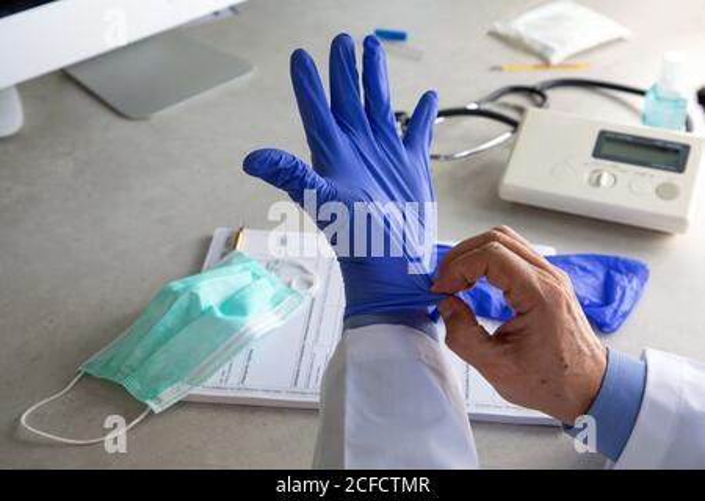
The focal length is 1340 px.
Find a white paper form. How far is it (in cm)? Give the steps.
Position in the image: (287, 343)
Endpoints: (267, 404), (303, 234)
Span in the image = √((303 - 267)² + (404 - 234)²) = 174 px
True span ≈ 13.7 cm
Distance = focal length × true span / span in the image = 1340 × 13.7 / 174 = 105.5 cm
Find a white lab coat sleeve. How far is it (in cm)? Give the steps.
Position in the image: (392, 404)
Endpoints: (328, 365), (477, 456)
Span in the image = √((477 - 328)² + (456 - 365)²) = 175 px
True span ≈ 11.6 cm
Distance = focal length × true span / span in the image = 1340 × 11.6 / 175 = 88.8 cm
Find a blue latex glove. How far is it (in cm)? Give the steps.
Position in the image: (361, 169)
Endpoints: (332, 41), (395, 310)
Span in the image = √((395 - 332)² + (310 - 41)²) = 276 px
True span ≈ 20.3 cm
Distance = focal length × true span / span in the image = 1340 × 20.3 / 276 = 98.6 cm
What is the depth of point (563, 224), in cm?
119.3
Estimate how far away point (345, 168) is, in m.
0.977
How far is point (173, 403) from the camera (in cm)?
101.5
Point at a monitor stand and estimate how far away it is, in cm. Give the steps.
Position in the image: (155, 74)
Endpoints: (74, 79), (248, 63)
Span in the image = √((248 - 74)² + (79 - 63)²) = 175 px
True span ≈ 18.1 cm
Distance = focal length × true span / span in the image = 1340 × 18.1 / 175 = 138.6 cm
